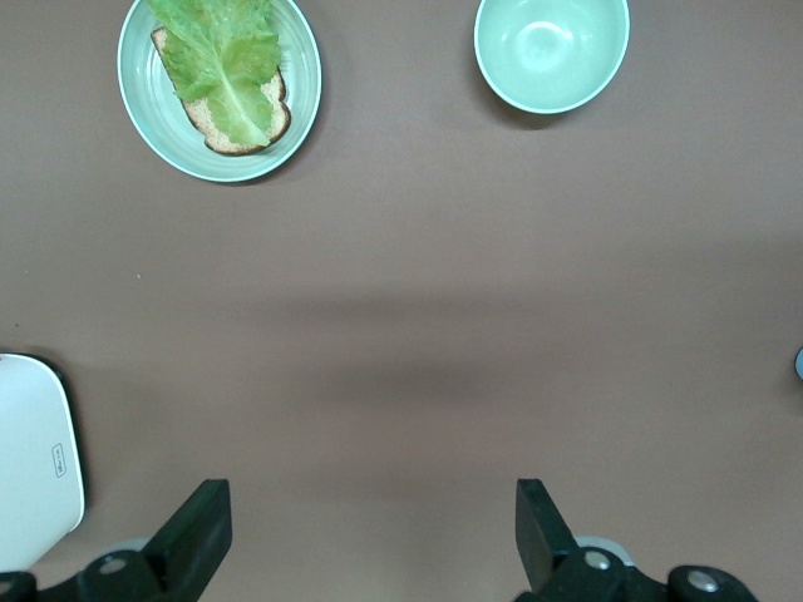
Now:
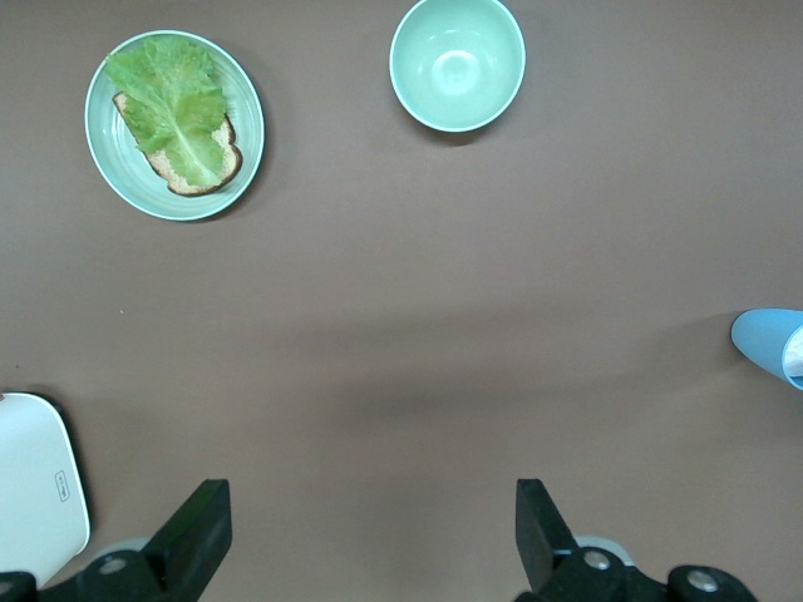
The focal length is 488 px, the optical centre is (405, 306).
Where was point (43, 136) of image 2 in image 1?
[66, 69]
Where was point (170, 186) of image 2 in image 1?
[207, 141]
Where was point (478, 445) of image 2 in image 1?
[513, 454]
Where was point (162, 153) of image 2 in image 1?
[202, 103]
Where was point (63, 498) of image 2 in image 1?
[59, 473]
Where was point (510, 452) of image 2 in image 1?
[545, 463]
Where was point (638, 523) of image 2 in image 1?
[668, 548]
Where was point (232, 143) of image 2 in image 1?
[282, 100]
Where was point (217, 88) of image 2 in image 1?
[274, 35]
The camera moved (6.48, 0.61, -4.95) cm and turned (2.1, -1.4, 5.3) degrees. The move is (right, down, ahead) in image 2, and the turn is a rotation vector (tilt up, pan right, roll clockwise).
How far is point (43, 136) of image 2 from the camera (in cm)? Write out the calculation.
In image 1: (66, 69)
Lens distortion: small
Without the rotation = (66, 69) rotated by (-2.1, 1.4, -5.3) degrees = (70, 125)
Disparity in x = 70 - 43 = 27 px
Pixels from centre = 70 - 405 = -335 px
Depth = (focal length × move right - pixels from centre × move ahead) / disparity = (488 × 6.48 - (-335) × (-4.95)) / 27 = (3162.24 - 1658.25) / 27 = 1503.99 / 27 = 55.7 cm
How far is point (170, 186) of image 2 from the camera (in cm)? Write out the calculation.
In image 1: (207, 141)
Lens distortion: small
Without the rotation = (207, 141) rotated by (-2.1, 1.4, -5.3) degrees = (210, 180)
Disparity in x = 210 - 170 = 40 px
Pixels from centre = 210 - 405 = -195 px
Depth = (focal length × move right - pixels from centre × move ahead) / disparity = (488 × 6.48 - (-195) × (-4.95)) / 40 = (3162.24 - 965.25) / 40 = 2196.99 / 40 = 54.9 cm
